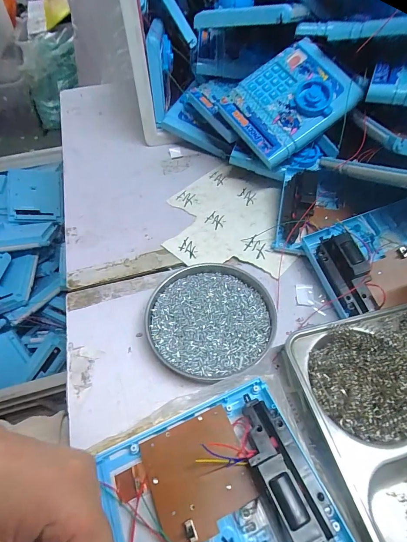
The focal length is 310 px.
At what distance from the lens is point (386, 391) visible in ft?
0.860

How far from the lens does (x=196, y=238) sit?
42.1 cm

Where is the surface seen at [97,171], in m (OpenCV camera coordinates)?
(-0.182, -0.171, 0.530)

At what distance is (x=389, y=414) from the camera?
255 mm

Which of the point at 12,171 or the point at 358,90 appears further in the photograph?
the point at 12,171

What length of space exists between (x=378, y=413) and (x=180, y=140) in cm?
51.3

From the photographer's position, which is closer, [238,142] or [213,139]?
[238,142]

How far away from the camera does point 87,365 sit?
32.1 centimetres

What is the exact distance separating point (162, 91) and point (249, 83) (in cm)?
17.3

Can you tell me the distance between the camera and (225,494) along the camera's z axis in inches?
8.79

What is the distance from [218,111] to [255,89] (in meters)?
0.060

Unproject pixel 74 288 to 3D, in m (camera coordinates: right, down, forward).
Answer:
(-0.160, 0.022, 0.379)

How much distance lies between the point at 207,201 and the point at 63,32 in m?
1.769

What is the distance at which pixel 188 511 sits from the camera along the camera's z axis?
0.710ft

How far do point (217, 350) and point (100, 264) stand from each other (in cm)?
19.1

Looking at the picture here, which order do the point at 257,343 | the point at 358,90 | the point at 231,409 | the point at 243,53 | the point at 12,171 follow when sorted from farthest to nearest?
the point at 12,171, the point at 243,53, the point at 358,90, the point at 257,343, the point at 231,409

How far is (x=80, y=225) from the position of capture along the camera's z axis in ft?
1.453

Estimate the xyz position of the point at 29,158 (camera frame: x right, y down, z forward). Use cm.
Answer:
(-57.3, -37.1, 101.2)

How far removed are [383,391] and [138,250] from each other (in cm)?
31.0

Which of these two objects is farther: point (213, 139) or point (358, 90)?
point (213, 139)

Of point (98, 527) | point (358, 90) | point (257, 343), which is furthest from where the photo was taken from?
point (358, 90)

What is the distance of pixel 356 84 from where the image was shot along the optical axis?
0.418 meters

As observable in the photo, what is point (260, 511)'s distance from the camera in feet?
0.720
